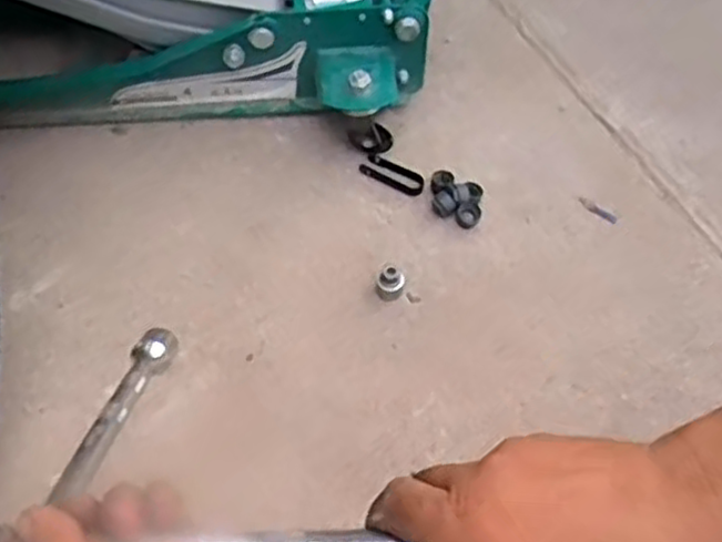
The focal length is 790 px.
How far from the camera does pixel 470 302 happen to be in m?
0.822

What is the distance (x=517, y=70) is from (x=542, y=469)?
79.9 centimetres

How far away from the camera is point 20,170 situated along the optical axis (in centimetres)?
91.3

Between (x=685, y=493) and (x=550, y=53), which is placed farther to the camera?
(x=550, y=53)

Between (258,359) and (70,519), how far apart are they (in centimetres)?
44.2

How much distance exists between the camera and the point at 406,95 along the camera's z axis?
95.1 centimetres

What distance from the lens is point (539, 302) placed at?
2.708 feet

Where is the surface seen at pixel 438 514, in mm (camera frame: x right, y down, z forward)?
(31, 98, 323)

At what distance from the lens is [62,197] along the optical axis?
0.889 meters

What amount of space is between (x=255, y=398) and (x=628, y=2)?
75.2cm

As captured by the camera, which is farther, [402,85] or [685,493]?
[402,85]

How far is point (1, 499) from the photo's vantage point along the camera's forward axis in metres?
0.716

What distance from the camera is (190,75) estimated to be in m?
0.925

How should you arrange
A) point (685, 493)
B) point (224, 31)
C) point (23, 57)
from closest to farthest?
1. point (685, 493)
2. point (224, 31)
3. point (23, 57)

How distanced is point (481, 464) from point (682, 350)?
55.4 cm

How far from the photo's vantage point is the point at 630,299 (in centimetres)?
84.3

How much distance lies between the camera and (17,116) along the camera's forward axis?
942 mm

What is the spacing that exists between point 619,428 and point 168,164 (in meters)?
0.563

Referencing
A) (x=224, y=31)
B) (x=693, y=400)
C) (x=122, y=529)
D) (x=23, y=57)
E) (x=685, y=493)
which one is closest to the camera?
(x=685, y=493)

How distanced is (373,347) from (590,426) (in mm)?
222

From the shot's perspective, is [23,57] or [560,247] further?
[23,57]

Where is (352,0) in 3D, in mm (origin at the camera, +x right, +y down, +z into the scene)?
(-10, -297, 865)

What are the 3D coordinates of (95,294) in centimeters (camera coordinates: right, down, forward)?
(-27.6, 2.4, 82.6)
